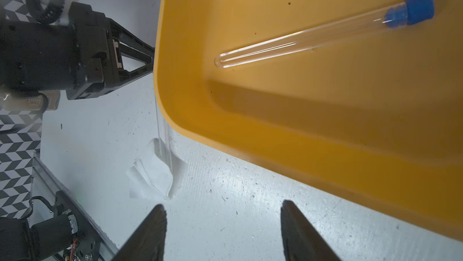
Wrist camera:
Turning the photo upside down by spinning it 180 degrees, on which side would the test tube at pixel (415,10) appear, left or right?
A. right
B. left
B. left

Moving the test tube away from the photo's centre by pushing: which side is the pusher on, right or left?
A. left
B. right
A. left

